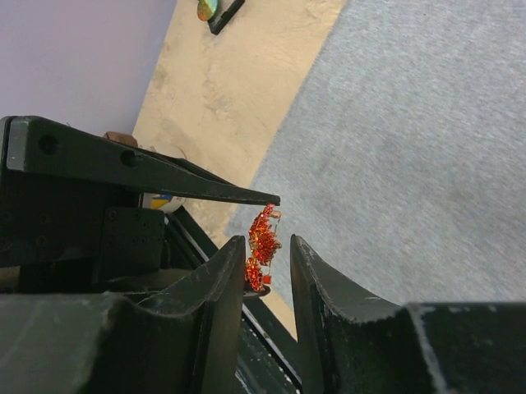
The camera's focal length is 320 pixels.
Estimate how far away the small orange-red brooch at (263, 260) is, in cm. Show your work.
True span: about 4.5 cm
Endpoints: (261, 291), (267, 205)
Apparent span = sqrt((267 - 261)^2 + (291 - 205)^2) = 86 px
Depth = focal length * true span / apparent span = 320 * 4.5 / 86 = 16.7 cm
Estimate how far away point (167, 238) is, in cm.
53.8
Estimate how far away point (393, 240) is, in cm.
30.4
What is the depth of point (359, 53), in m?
0.34
